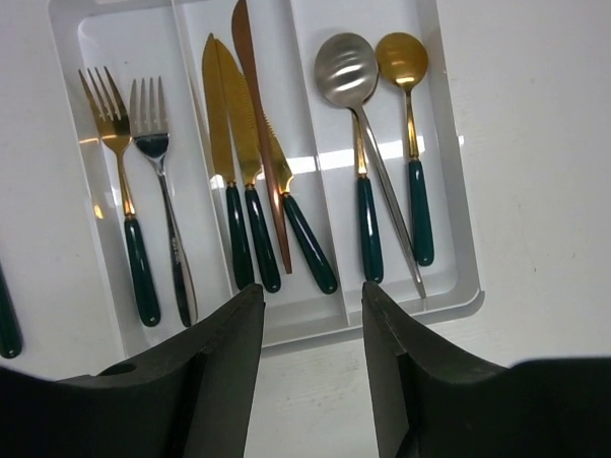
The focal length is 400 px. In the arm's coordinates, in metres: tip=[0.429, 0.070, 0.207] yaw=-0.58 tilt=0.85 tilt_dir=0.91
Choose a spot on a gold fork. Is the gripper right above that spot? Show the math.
Gold fork: at (109, 114)
Where the gripper would land: (302, 258)
Offset right in the image ≈ -0.140 m
Offset up in the image ≈ 0.110 m
Image right, in the arm's axes = (cos(yaw), sin(yaw)) = (cos(-0.58), sin(-0.58)) = (0.836, -0.548)
Image up, in the arm's axes = (-sin(yaw), cos(yaw)) = (0.548, 0.836)
Move = offset right × image right + offset up × image up = -0.140 × (0.836, -0.548) + 0.110 × (0.548, 0.836) = (-0.057, 0.169) m
Target = tip + move = (0.429, 0.070) + (-0.057, 0.169) = (0.372, 0.239) m
Length of the move = √((-0.057)² + 0.169²) = 0.178 m
Lined up (within 0.02 m)? 0.178 ≥ 0.02, so no
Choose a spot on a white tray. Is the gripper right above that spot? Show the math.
White tray: at (145, 34)
Where the gripper would land: (302, 258)
Offset right in the image ≈ -0.114 m
Offset up in the image ≈ 0.170 m
Image right, in the arm's axes = (cos(yaw), sin(yaw)) = (cos(-0.58), sin(-0.58)) = (0.836, -0.548)
Image up, in the arm's axes = (-sin(yaw), cos(yaw)) = (0.548, 0.836)
Move = offset right × image right + offset up × image up = -0.114 × (0.836, -0.548) + 0.170 × (0.548, 0.836) = (-0.002, 0.205) m
Target = tip + move = (0.429, 0.070) + (-0.002, 0.205) = (0.427, 0.275) m
Length of the move = √((-0.002)² + 0.205²) = 0.205 m
Lined up (within 0.02 m)? 0.205 ≥ 0.02, so no
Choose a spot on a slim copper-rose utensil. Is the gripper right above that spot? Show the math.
Slim copper-rose utensil: at (242, 36)
Where the gripper would land: (302, 258)
Offset right in the image ≈ -0.043 m
Offset up in the image ≈ 0.170 m
Image right, in the arm's axes = (cos(yaw), sin(yaw)) = (cos(-0.58), sin(-0.58)) = (0.836, -0.548)
Image up, in the arm's axes = (-sin(yaw), cos(yaw)) = (0.548, 0.836)
Move = offset right × image right + offset up × image up = -0.043 × (0.836, -0.548) + 0.170 × (0.548, 0.836) = (0.057, 0.166) m
Target = tip + move = (0.429, 0.070) + (0.057, 0.166) = (0.486, 0.236) m
Length of the move = √(0.057² + 0.166²) = 0.176 m
Lined up (within 0.02 m)? 0.176 ≥ 0.02, so no
